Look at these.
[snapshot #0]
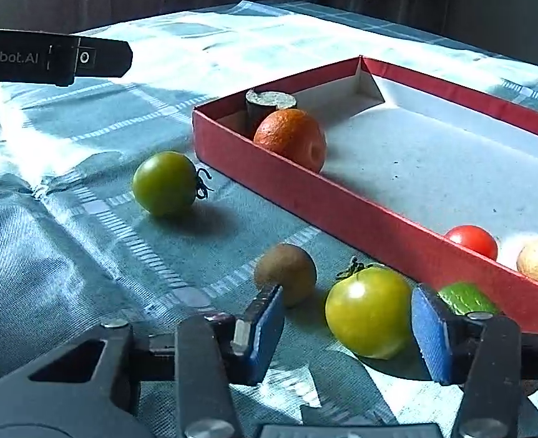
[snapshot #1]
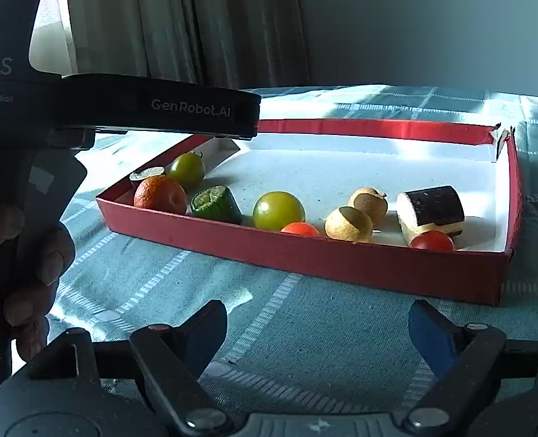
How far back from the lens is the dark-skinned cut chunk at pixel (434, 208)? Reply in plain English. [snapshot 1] Roughly 211 millimeters.
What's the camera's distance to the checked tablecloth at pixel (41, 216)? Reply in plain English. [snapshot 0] Maybe 232 millimeters.
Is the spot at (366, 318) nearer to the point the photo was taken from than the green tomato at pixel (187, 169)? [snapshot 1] Yes.
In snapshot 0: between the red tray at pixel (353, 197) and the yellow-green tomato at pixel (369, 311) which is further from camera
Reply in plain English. The red tray, I'd say.
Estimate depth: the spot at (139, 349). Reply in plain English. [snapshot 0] Looks like 88 millimeters.
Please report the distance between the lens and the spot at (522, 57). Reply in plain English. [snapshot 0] Roughly 1078 millimeters.
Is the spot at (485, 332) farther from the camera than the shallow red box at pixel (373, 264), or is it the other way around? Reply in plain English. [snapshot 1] Farther: the shallow red box at pixel (373, 264)
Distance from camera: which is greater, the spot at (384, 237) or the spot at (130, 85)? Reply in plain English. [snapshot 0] Farther: the spot at (130, 85)
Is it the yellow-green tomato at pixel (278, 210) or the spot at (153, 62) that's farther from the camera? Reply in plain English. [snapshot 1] Looks like the spot at (153, 62).
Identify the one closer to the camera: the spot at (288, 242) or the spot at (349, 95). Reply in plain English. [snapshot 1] The spot at (288, 242) is closest.
